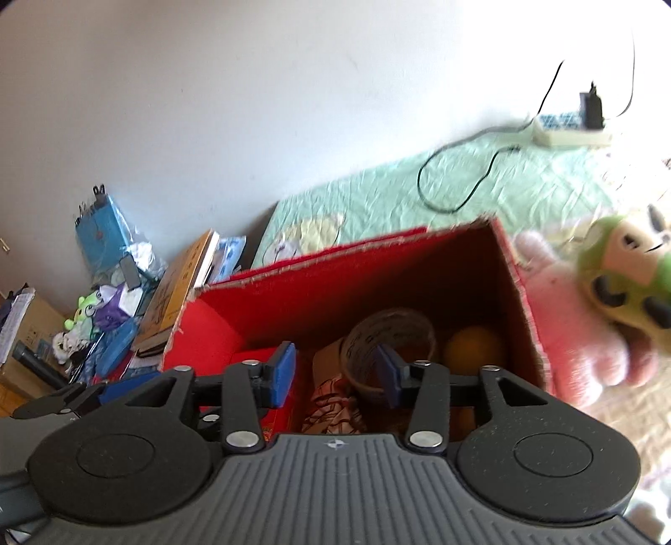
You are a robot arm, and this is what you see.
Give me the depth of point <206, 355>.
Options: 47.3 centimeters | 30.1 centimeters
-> 30.1 centimeters
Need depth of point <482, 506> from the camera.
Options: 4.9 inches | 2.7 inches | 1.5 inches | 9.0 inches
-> 1.5 inches
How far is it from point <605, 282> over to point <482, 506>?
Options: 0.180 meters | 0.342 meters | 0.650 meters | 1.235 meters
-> 0.180 meters
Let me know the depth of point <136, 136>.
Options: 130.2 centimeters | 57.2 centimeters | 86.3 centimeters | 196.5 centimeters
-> 57.2 centimeters
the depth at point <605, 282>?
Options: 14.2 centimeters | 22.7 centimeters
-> 14.2 centimeters
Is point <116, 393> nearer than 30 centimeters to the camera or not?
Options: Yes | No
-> Yes
